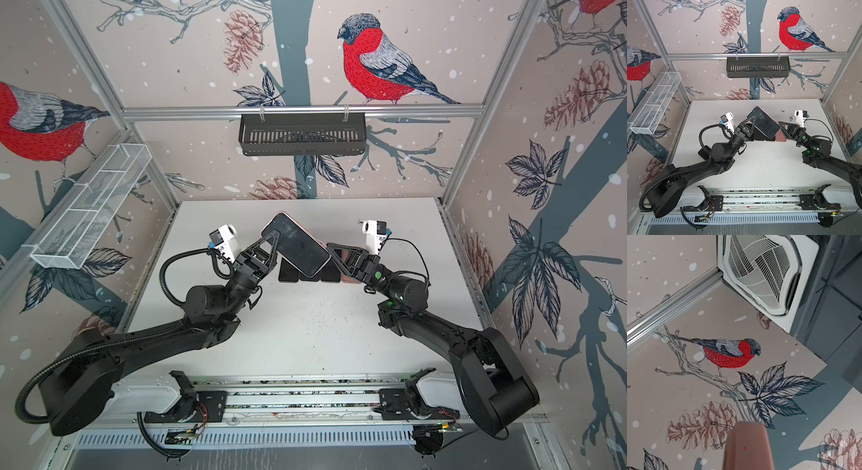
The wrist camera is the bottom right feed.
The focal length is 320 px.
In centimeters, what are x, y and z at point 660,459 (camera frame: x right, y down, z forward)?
(-18.8, 22.4, 71.4)

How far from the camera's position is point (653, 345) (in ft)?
2.870

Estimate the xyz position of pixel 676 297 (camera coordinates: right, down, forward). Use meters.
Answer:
(-0.194, -0.144, 0.933)

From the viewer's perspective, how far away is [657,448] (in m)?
0.726

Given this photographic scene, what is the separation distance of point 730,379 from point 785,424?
0.568 ft

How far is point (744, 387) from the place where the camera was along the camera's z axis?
2.675ft

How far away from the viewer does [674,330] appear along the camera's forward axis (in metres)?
0.904

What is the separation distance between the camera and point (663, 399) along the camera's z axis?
790 mm

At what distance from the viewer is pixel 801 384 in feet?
2.706

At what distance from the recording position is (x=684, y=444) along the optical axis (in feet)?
2.408

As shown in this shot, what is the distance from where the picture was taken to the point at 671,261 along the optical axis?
0.850 m

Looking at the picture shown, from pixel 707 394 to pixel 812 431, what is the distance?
0.267 m

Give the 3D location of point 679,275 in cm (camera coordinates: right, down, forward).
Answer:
(-18.0, -19.6, 90.7)

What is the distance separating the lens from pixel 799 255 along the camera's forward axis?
7.717 feet

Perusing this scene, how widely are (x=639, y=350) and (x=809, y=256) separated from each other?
1.722 m
